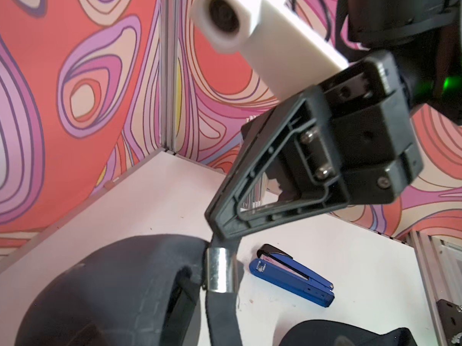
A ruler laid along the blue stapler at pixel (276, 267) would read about 14.5 cm.
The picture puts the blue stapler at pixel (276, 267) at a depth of 46.7 cm.
